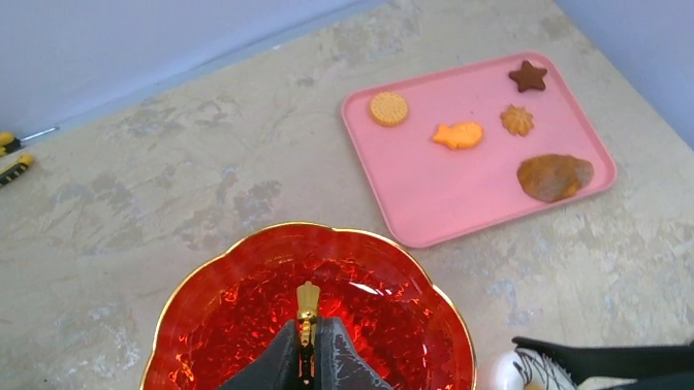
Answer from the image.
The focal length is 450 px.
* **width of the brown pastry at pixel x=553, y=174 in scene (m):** 0.059
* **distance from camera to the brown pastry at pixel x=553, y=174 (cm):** 53.2
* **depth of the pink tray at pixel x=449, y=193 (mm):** 529
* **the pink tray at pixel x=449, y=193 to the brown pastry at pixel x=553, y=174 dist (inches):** 5.1
